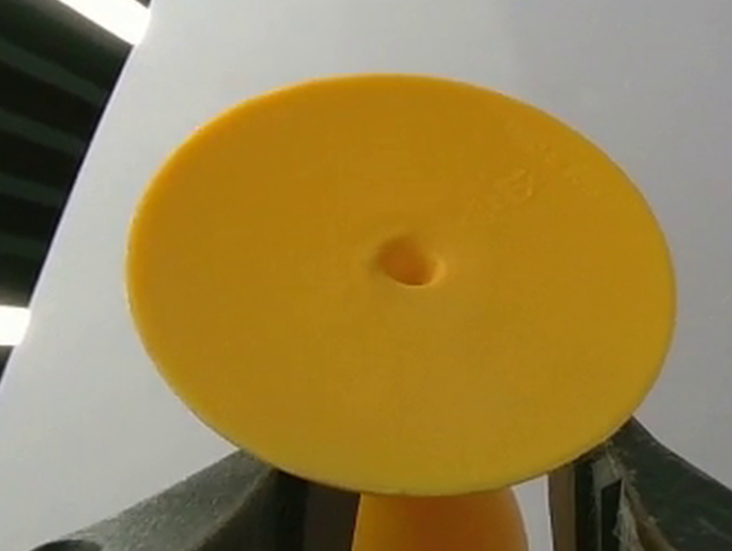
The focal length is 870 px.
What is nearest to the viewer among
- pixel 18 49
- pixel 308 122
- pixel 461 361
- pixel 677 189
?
pixel 461 361

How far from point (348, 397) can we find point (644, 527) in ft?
0.122

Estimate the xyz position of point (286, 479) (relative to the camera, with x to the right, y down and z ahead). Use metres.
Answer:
(-0.009, 0.023, 0.099)

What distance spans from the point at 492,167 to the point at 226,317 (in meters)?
0.041

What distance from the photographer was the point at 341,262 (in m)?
0.111

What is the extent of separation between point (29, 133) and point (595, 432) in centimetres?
246.0

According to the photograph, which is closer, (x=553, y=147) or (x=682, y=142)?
(x=553, y=147)

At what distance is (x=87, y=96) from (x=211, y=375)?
2.559m

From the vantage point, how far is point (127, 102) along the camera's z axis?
0.739 metres

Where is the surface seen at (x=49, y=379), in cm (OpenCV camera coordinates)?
(-25.1, 8.4, 74.6)

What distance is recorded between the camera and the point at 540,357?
0.102 m

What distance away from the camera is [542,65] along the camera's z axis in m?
0.633

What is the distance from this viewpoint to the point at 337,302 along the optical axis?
0.108 m

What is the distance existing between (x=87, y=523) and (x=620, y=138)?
0.516 metres

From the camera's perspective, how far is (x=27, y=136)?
7.742 feet

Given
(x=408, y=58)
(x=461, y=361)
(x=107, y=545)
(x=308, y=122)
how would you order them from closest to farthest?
(x=107, y=545) → (x=461, y=361) → (x=308, y=122) → (x=408, y=58)

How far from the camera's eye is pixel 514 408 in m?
0.099

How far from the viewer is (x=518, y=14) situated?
641 mm

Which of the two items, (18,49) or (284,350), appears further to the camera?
(18,49)

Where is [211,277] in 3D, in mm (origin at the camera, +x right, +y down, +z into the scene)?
(-18, 0, 110)

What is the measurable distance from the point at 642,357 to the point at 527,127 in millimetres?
39

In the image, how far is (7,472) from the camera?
29.85 inches

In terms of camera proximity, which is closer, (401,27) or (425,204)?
(425,204)
